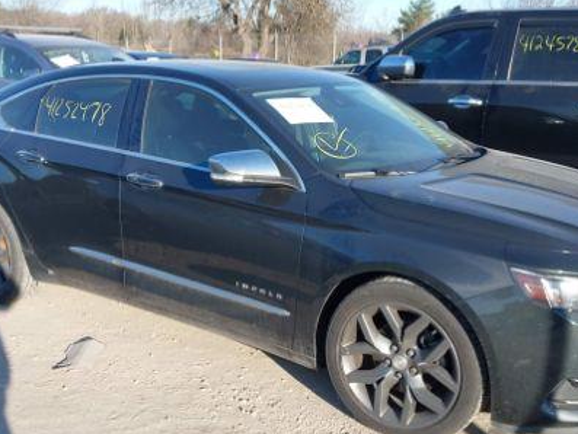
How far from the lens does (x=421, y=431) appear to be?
3.10 metres

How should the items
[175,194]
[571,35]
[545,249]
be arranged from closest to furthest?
1. [545,249]
2. [175,194]
3. [571,35]

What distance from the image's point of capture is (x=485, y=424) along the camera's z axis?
3.36m

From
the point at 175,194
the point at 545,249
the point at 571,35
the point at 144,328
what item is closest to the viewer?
the point at 545,249

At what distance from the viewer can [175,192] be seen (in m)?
3.78

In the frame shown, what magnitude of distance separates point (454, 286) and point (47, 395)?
6.91ft

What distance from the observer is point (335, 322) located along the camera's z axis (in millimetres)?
3271

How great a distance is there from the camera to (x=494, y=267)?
286cm

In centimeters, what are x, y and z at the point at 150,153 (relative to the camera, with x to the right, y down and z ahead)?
(-75, -34, 396)

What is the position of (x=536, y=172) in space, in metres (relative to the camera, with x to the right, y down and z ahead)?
(1.35, -0.24, 3.89)

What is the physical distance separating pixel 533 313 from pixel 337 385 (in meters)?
1.01

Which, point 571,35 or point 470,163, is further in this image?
point 571,35

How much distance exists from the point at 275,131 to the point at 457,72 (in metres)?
3.27

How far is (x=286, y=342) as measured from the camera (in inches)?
137

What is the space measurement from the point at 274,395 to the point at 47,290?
224 cm

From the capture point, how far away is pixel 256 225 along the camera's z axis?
11.4ft

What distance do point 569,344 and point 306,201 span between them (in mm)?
1306

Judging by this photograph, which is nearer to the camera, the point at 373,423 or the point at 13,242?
the point at 373,423

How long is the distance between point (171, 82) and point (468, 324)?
214 cm

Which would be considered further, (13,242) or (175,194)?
(13,242)

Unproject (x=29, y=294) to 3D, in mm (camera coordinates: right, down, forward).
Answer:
(-1739, 526, 4885)

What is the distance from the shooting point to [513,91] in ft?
19.4

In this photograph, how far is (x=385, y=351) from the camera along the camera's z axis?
316 cm
